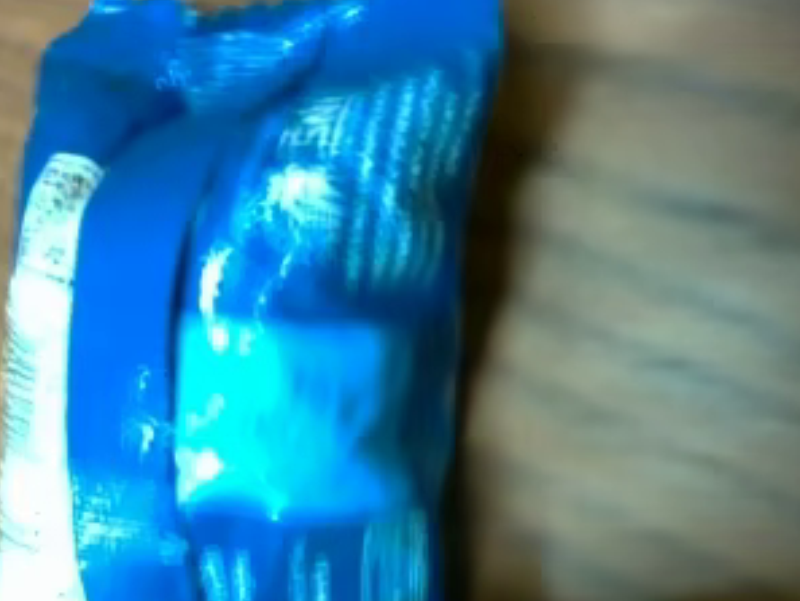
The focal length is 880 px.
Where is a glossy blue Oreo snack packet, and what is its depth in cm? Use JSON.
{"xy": [257, 133], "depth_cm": 7.5}
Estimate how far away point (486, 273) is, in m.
0.09
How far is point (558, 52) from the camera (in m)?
0.08
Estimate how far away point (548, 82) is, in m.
0.08
